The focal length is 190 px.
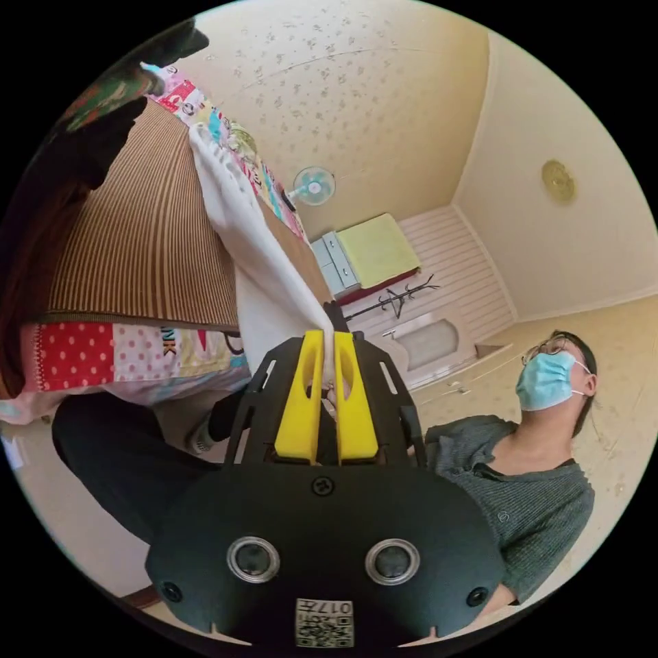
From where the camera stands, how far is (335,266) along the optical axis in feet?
10.13

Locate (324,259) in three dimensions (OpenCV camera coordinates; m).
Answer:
(-0.119, -1.298, 3.124)

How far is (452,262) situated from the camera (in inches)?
128.57

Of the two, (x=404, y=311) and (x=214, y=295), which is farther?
(x=404, y=311)

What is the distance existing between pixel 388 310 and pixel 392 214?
1.87 metres

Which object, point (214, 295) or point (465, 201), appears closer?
point (214, 295)

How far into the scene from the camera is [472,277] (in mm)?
3197

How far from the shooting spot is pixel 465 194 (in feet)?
8.74

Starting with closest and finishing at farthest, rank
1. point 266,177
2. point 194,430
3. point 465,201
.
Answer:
point 194,430 → point 266,177 → point 465,201

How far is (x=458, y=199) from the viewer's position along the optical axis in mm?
2949

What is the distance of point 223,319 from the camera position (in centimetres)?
42.4

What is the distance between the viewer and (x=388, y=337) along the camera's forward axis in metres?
3.53

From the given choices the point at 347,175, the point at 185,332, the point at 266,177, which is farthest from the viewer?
the point at 347,175

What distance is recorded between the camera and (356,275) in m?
3.04

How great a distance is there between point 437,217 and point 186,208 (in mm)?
4482

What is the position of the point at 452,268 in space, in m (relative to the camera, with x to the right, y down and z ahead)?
(2.411, -1.348, 3.268)

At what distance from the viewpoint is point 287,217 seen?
5.165 feet

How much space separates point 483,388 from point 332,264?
108.70 inches

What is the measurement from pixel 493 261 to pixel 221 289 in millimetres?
4789

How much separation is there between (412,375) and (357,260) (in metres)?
2.34

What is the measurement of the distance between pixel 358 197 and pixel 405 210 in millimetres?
1218

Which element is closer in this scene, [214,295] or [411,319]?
[214,295]

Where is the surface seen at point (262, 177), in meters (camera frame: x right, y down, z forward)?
(-0.608, -1.405, 1.300)
